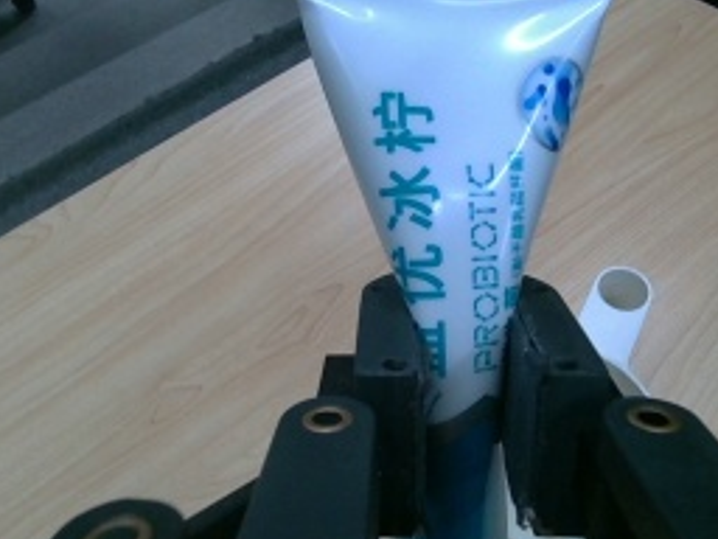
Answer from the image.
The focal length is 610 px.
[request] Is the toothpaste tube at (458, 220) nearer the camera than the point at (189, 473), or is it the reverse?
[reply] toothpaste tube at (458, 220)
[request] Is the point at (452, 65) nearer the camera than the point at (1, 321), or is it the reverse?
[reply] point at (452, 65)
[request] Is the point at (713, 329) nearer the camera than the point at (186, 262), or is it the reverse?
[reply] point at (713, 329)
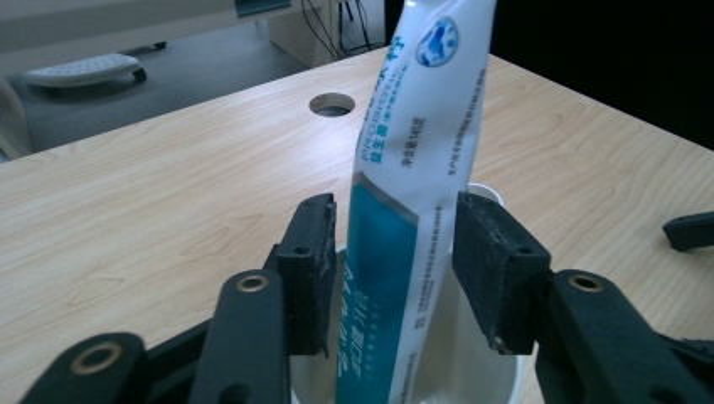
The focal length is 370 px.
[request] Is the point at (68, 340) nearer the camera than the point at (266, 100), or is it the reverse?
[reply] point at (68, 340)
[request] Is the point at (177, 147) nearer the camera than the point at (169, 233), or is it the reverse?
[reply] point at (169, 233)
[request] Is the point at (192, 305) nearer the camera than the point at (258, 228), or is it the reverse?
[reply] point at (192, 305)
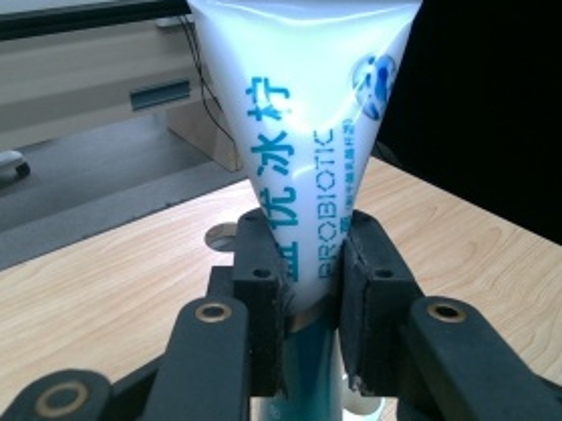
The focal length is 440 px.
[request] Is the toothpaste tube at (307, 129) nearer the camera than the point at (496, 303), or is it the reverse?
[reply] toothpaste tube at (307, 129)
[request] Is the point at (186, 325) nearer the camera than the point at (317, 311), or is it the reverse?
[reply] point at (186, 325)
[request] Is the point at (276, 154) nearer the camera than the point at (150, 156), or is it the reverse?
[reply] point at (276, 154)
